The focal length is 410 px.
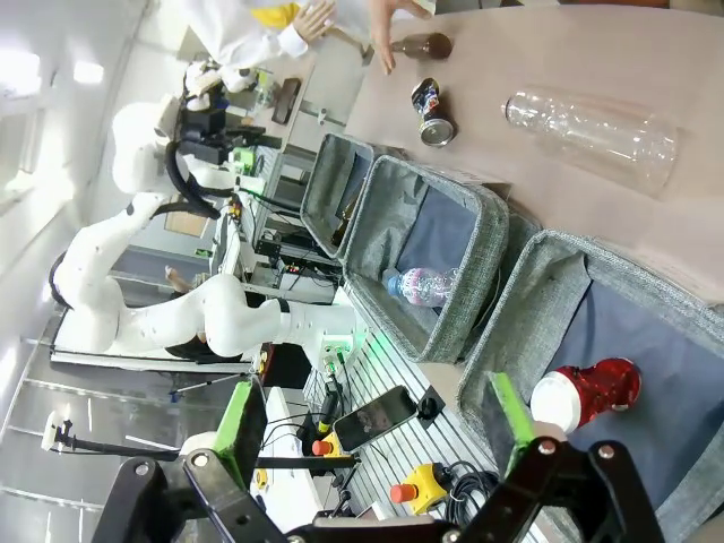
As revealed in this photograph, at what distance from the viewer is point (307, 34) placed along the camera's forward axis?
36.29 inches

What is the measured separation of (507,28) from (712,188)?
1.419ft

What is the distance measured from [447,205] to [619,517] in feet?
1.918

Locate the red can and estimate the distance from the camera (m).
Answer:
(588,396), 0.265 m

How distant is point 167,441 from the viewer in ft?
9.810

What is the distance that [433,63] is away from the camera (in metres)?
0.725

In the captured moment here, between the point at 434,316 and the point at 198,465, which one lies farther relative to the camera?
the point at 434,316

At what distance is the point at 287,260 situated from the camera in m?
2.511

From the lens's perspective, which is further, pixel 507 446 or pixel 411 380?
pixel 411 380

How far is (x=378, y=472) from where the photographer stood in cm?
89.3

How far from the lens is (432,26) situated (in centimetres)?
74.7

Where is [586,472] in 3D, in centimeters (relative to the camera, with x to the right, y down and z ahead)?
(6.0, 5.2, 9.0)

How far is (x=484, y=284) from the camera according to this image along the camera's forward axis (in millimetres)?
460

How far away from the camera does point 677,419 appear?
269mm

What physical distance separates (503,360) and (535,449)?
364 millimetres

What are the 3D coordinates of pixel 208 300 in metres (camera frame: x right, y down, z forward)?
(-0.378, 0.051, 0.954)

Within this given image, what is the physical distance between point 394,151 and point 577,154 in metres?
0.396
